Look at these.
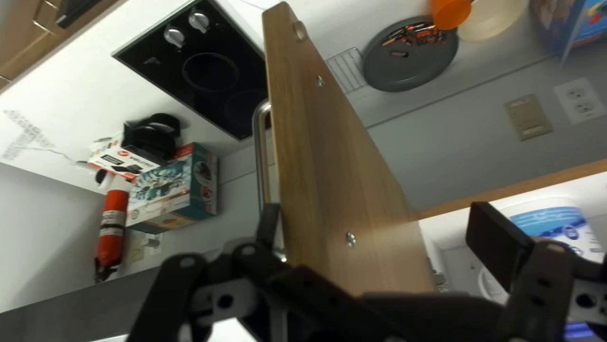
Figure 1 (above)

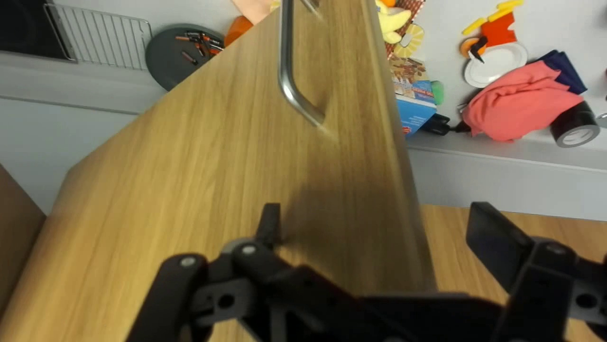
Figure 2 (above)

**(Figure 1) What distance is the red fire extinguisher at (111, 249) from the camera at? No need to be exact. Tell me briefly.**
121 centimetres from the camera.

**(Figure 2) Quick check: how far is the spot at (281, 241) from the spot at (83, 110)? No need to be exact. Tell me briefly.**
They're about 91 centimetres apart.

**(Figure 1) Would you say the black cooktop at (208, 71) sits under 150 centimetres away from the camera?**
Yes

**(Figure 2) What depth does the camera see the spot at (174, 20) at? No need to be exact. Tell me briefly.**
Roughly 80 centimetres from the viewpoint.

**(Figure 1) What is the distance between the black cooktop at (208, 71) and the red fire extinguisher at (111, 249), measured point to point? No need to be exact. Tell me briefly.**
Approximately 75 centimetres.

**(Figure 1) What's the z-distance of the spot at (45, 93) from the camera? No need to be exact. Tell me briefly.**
Estimated at 90 centimetres.

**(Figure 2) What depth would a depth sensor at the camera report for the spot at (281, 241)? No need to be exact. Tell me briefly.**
Somewhere near 15 centimetres.

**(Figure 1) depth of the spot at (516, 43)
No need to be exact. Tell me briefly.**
Estimated at 92 centimetres.

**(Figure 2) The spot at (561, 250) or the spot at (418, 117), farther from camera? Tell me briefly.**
That's the spot at (418, 117).

